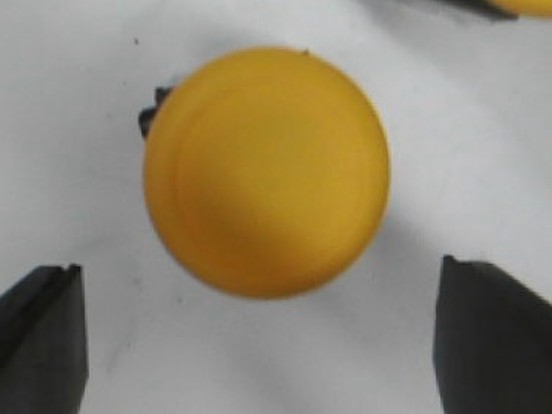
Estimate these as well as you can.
Width of the yellow button @ column 267, row 163 greater than 0.07 metres? Reply YES or NO.

NO.

Could you estimate how far the yellow button @ column 267, row 163 is from the camera? Answer in m.

Estimated at 0.109 metres.

